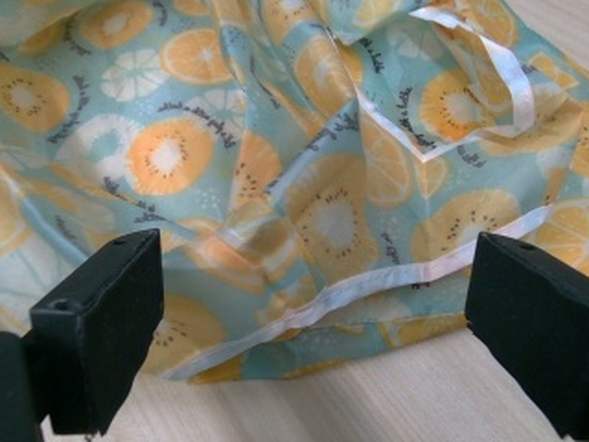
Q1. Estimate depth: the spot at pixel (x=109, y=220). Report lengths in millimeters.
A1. Around 162 mm.

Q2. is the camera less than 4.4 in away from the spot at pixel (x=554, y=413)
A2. Yep

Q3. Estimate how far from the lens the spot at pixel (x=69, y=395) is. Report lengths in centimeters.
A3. That's 6.4 cm.

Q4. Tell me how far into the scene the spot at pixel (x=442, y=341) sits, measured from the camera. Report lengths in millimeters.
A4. Its depth is about 158 mm.

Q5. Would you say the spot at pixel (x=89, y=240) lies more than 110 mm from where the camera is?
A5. Yep

